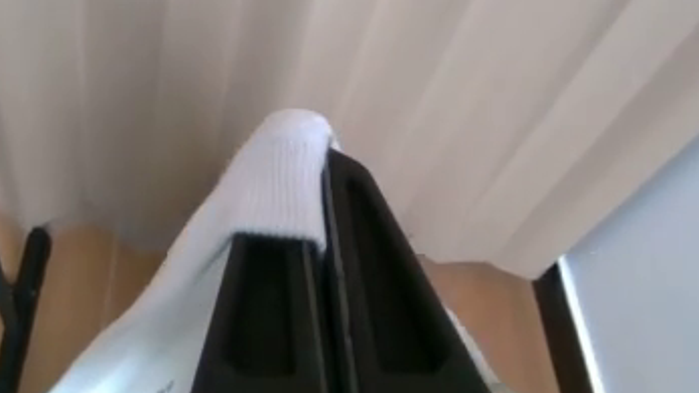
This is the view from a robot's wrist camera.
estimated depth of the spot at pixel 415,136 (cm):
100.5
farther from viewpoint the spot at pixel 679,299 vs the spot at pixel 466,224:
spot at pixel 466,224
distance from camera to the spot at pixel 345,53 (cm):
84.5
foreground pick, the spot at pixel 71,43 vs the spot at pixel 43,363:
spot at pixel 71,43
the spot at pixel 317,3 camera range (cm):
75.0
